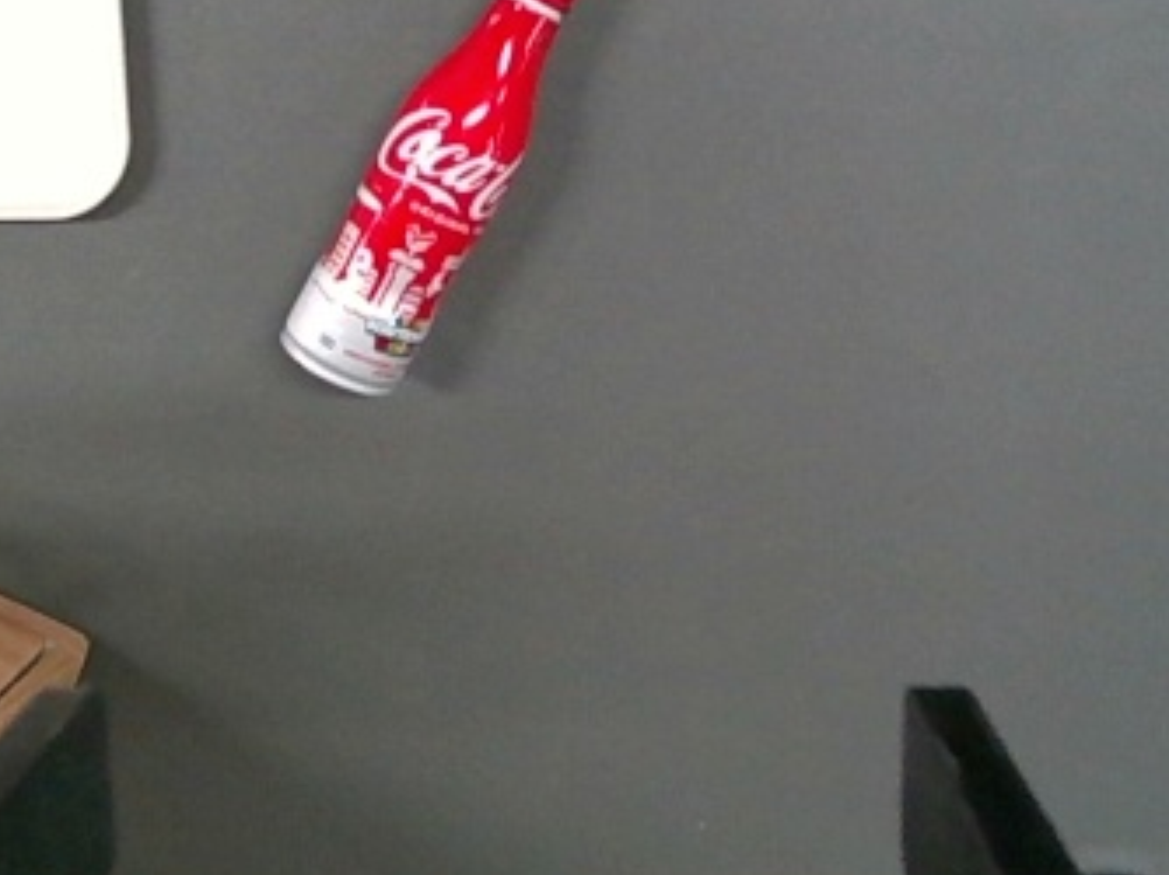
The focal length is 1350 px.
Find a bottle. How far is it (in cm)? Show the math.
Location: (439, 176)
Endpoints: (383, 138), (497, 198)
Apparent size = sqrt((497 - 383)^2 + (198 - 138)^2) = 129 px
True size ≈ 5.0 cm
Depth = focal length * true size / apparent size = 1350 * 5.0 / 129 = 52.3 cm
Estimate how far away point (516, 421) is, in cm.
58.1
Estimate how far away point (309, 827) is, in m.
0.614
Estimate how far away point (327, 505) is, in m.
0.590
